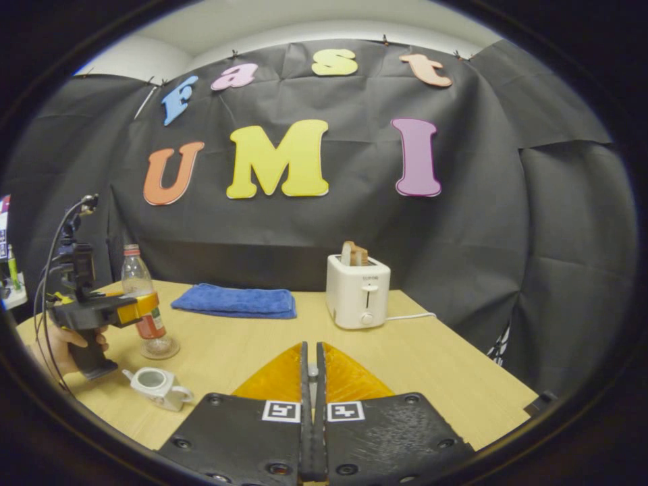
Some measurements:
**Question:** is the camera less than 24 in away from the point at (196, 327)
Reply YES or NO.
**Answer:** YES.

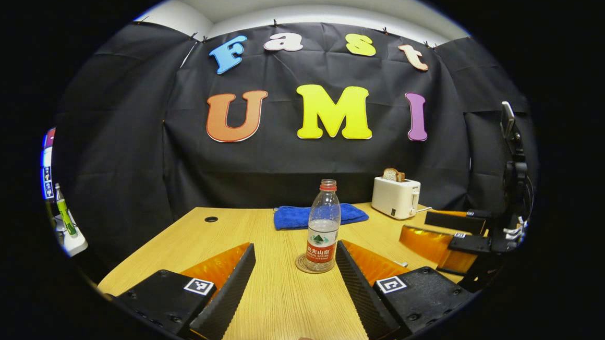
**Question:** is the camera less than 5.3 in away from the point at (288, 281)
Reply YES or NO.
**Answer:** NO.

